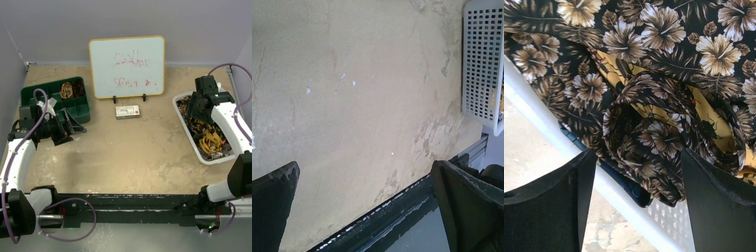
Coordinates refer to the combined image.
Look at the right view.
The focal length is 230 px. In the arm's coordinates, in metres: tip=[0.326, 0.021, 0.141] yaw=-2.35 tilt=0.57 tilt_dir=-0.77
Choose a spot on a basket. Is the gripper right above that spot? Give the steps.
Basket: at (513, 86)
Where the gripper would land: (638, 139)
Gap right in the picture: about -0.087 m
Gap up in the picture: about 0.040 m
Picture right, in the arm's axes = (cos(yaw), sin(yaw)) = (cos(-2.35), sin(-2.35)) = (-0.703, -0.711)
Picture up, in the arm's axes = (-sin(yaw), cos(yaw)) = (0.711, -0.703)
Move = gap right * picture right + gap up * picture up = -0.087 * (-0.703, -0.711) + 0.040 * (0.711, -0.703) = (0.090, 0.034) m
New position = tip + move = (0.326, 0.021) + (0.090, 0.034) = (0.416, 0.055) m
Length of the move = sqrt(0.090^2 + 0.034^2) = 0.096 m
Lined up (within 0.02 m)? 0.096 >= 0.02, so no
